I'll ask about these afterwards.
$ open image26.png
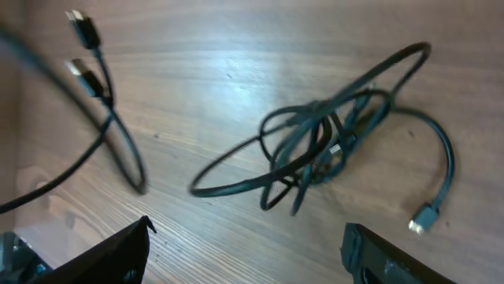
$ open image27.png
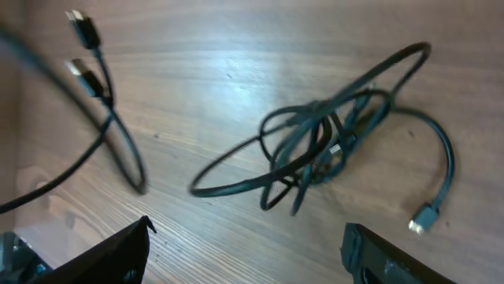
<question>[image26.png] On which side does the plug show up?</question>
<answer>right</answer>
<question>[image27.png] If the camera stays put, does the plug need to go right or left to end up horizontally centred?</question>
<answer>left</answer>
